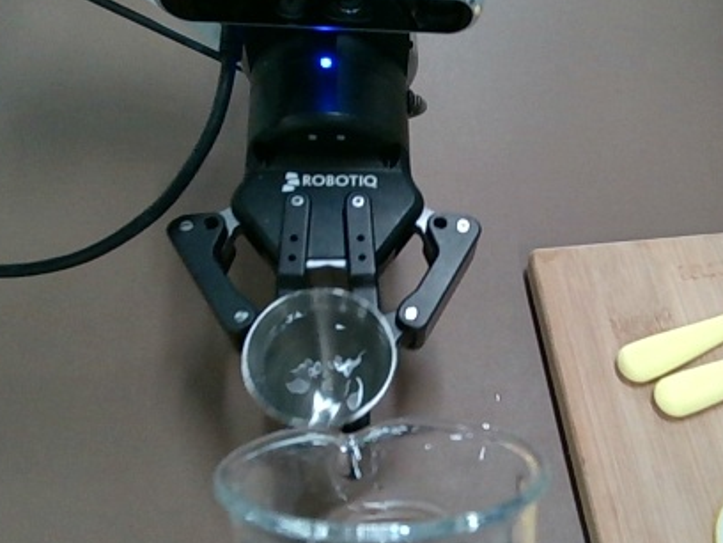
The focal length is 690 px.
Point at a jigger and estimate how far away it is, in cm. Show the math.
Pixel: (321, 357)
Edges: (241, 358), (397, 358)
Span in the image = 397 - 241 = 156 px
True span ~ 4.9 cm
Distance = focal length * true span / span in the image = 690 * 4.9 / 156 = 21.7 cm
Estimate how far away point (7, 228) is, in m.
0.403
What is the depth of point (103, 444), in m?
0.343
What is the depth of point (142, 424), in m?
0.350
